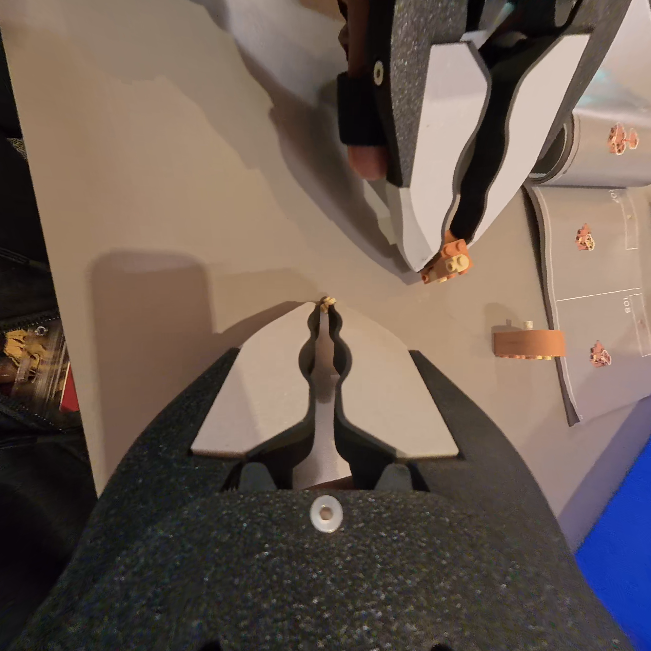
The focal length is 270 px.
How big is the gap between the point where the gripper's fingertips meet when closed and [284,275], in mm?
29

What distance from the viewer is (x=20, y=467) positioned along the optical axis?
0.13m

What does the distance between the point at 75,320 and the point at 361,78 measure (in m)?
0.15

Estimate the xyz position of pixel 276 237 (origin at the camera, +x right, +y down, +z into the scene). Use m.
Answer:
(-0.027, -0.049, 0.151)

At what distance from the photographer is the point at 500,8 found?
0.266 ft

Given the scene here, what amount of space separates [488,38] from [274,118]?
10.6 cm

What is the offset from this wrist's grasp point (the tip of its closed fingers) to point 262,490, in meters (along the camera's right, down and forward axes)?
(-0.013, 0.043, -0.088)

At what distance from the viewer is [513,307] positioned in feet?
0.66

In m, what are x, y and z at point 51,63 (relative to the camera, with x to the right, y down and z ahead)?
(-0.125, -0.120, 0.125)

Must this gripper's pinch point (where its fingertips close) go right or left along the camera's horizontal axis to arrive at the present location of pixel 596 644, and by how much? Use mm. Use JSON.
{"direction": "right", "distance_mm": 39}

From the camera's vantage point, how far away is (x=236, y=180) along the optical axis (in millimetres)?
147

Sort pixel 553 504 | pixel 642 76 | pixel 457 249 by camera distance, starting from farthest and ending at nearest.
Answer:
pixel 642 76 > pixel 553 504 > pixel 457 249

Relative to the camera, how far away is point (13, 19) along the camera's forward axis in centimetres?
12.2

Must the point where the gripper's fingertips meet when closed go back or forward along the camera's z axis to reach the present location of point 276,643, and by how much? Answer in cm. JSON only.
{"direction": "back", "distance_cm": 10.7}

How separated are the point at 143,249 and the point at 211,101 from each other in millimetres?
89

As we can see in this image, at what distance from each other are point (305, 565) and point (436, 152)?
0.13 m

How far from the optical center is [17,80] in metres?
0.12

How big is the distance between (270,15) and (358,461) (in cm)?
23.9

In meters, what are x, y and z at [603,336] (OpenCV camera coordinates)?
(0.229, 0.009, 0.225)

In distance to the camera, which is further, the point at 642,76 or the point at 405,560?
the point at 642,76

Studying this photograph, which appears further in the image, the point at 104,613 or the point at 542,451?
the point at 542,451

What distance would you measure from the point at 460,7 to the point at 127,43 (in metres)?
0.16

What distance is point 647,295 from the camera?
0.25 meters

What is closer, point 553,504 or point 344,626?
point 344,626

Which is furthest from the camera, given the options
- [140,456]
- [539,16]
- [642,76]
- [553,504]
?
[642,76]

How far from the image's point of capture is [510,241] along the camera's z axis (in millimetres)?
206

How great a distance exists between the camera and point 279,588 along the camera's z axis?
4.1cm
